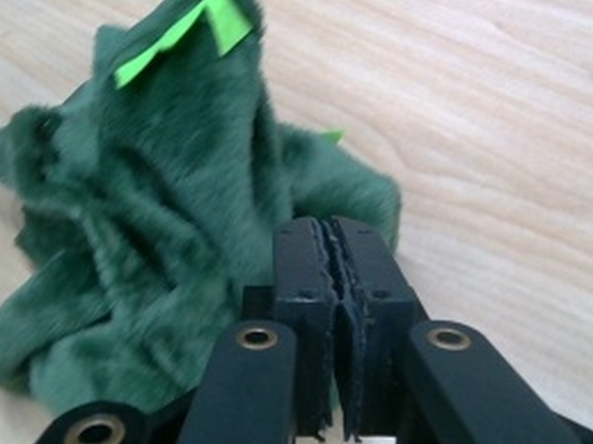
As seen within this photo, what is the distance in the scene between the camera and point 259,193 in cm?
12.6

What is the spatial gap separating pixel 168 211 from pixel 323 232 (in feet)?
0.128

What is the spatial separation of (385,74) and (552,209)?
0.351ft

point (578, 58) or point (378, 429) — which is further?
point (578, 58)

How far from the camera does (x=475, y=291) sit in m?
0.182

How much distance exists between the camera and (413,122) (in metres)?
0.234

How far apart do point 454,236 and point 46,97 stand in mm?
238

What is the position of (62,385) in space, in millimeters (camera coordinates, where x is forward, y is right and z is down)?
(141, -68, 48)

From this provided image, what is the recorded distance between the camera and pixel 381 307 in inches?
3.02

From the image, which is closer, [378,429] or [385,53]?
[378,429]

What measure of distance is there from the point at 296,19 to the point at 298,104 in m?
0.074

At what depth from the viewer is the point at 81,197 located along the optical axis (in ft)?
0.436

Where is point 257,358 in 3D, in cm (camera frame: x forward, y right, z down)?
(6.6, -0.5, 1.8)

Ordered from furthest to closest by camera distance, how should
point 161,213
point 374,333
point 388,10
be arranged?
1. point 388,10
2. point 161,213
3. point 374,333

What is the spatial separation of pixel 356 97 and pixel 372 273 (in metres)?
0.179

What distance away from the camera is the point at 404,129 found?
232 mm

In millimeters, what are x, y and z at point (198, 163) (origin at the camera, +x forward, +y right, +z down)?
(116, -23, -14)

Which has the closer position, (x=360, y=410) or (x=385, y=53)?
(x=360, y=410)

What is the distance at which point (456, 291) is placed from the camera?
18.3 centimetres

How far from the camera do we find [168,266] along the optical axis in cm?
11.7

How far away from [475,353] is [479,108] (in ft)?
0.626

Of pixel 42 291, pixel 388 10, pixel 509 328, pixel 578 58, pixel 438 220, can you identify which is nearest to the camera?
pixel 42 291

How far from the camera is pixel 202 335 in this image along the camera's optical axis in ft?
0.367
